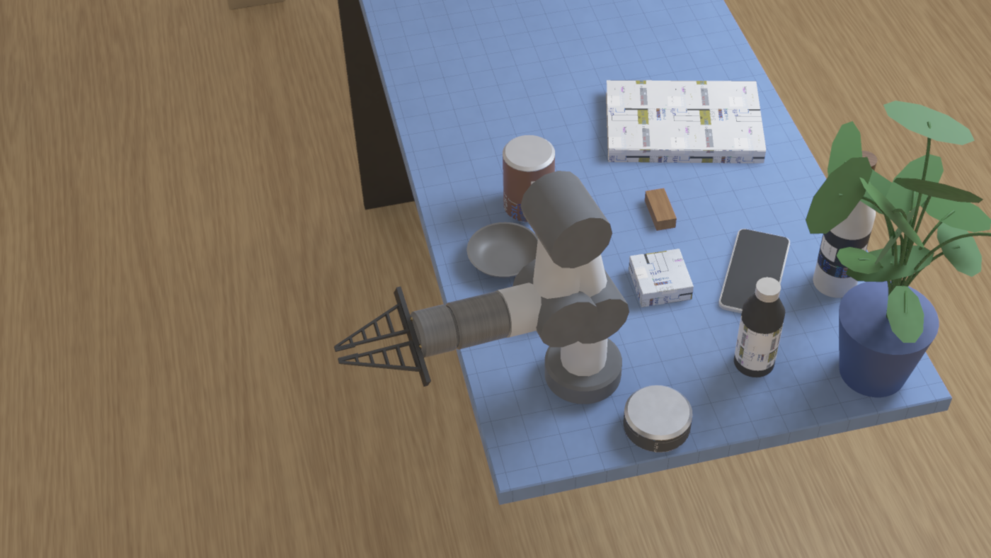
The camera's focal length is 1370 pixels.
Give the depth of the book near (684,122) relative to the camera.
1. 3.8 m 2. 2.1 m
2
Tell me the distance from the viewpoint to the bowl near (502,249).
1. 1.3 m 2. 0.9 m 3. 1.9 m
3
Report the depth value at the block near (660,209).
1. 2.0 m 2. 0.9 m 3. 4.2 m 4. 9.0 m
1
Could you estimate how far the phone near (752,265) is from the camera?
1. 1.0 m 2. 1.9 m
2
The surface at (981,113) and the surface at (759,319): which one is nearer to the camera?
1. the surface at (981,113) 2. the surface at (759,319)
2
